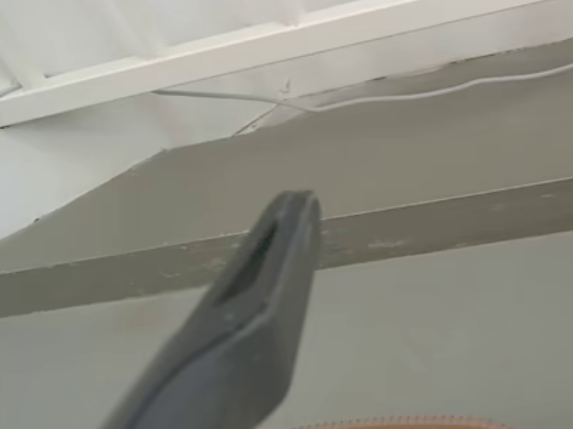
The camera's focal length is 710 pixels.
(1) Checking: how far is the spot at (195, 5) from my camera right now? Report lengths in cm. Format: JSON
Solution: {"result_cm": 112.9}
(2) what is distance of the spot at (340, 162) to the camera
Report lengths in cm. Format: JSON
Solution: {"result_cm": 91.7}
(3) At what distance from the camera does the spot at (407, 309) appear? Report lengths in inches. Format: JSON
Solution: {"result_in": 30.1}
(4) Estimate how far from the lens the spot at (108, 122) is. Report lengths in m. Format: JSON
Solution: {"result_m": 1.112}
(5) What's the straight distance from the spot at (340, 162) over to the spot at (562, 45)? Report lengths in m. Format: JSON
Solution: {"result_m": 0.363}
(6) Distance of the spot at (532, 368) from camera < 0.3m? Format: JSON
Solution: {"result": false}
